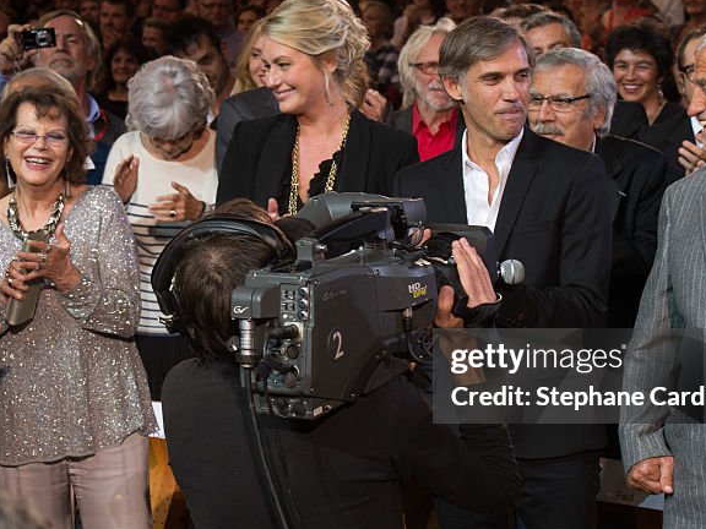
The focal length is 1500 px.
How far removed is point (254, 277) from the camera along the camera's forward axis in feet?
7.73

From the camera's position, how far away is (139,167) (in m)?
5.10

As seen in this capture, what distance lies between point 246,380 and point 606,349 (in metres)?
1.51

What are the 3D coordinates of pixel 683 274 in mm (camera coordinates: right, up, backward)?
(732, -23, -3351)

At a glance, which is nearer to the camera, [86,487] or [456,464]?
[456,464]

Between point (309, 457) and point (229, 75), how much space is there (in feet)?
15.9

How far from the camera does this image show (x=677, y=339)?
3.37 metres

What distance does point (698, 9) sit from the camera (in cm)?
869

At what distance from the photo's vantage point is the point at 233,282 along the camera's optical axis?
2.45m

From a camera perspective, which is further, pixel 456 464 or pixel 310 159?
pixel 310 159

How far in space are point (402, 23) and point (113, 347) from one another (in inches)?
242

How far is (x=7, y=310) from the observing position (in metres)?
3.97

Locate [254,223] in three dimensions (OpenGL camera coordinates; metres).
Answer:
(-0.16, 0.07, -2.49)

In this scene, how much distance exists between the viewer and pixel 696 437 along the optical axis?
3.32 m

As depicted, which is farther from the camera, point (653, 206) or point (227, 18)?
point (227, 18)

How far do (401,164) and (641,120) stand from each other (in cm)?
206

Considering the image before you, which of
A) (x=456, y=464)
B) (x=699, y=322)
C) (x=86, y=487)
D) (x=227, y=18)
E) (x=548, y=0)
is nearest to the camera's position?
(x=456, y=464)

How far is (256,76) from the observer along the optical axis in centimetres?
488

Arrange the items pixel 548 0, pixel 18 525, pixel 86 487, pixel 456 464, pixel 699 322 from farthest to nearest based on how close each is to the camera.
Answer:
pixel 548 0
pixel 86 487
pixel 699 322
pixel 456 464
pixel 18 525

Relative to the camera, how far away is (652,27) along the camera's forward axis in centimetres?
616

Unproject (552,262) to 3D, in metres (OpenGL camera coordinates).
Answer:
(0.47, 0.00, -3.60)

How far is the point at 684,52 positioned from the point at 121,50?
106 inches

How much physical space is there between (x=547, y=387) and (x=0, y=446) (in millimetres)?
1491
